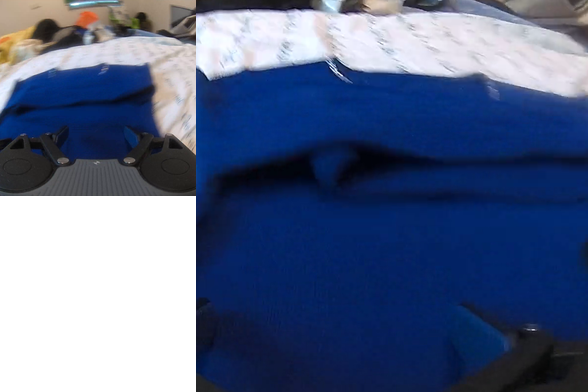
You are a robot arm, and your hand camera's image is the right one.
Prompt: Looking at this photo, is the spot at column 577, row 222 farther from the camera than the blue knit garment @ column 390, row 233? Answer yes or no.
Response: Yes

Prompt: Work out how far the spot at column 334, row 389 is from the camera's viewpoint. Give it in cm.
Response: Around 13.3 centimeters

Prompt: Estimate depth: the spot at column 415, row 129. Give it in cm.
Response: Around 27.2 centimeters

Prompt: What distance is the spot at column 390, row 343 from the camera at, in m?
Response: Around 0.155 meters

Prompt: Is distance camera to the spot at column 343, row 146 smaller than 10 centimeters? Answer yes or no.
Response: No

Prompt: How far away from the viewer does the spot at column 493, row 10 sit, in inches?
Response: Around 33.8 inches

